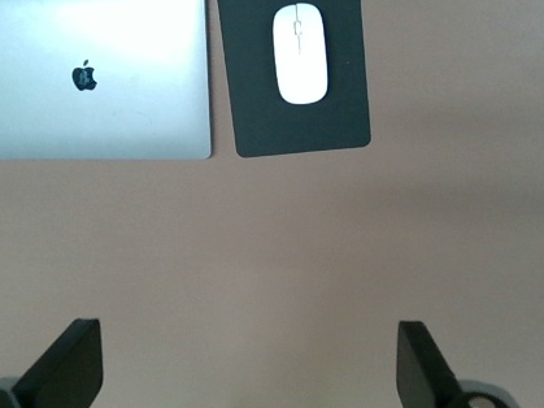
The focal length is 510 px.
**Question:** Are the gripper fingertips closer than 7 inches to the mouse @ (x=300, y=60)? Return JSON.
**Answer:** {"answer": false}

